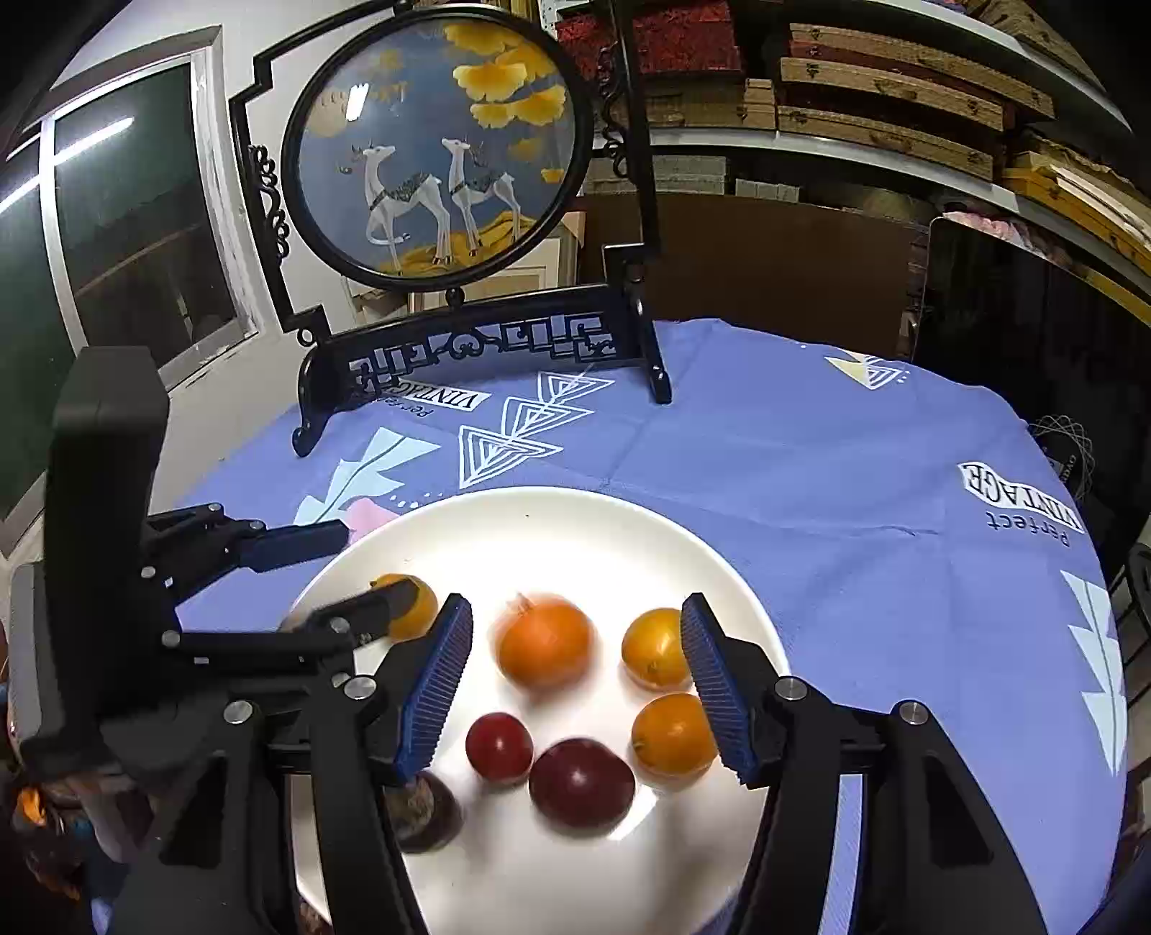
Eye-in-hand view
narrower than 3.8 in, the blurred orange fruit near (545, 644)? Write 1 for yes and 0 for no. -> 1
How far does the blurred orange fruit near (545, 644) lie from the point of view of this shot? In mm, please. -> 169 mm.
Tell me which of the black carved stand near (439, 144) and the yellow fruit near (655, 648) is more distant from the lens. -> The black carved stand.
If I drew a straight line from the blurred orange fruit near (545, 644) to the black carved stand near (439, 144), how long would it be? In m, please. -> 0.406 m.
